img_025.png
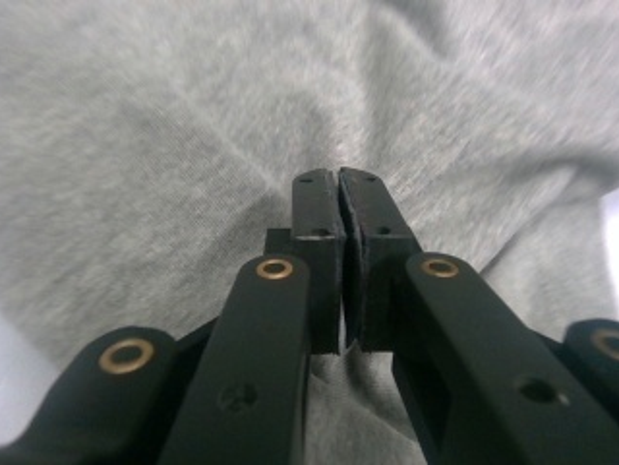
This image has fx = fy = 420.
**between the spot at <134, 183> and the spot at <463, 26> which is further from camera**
The spot at <463, 26>

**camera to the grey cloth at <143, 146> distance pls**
11.2 cm

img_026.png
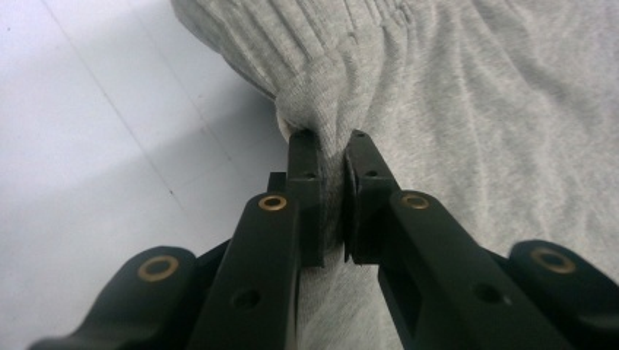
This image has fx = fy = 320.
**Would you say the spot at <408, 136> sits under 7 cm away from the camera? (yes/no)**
No

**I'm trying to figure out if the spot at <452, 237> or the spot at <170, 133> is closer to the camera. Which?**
The spot at <452, 237>

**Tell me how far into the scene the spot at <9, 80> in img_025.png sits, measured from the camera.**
10.9 cm

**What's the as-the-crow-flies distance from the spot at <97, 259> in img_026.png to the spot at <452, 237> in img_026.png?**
13.6 cm

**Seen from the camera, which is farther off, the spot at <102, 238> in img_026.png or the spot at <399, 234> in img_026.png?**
The spot at <102, 238> in img_026.png

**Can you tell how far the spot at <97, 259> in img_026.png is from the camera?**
13.0 cm

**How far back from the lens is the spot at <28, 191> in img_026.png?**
12.7 cm

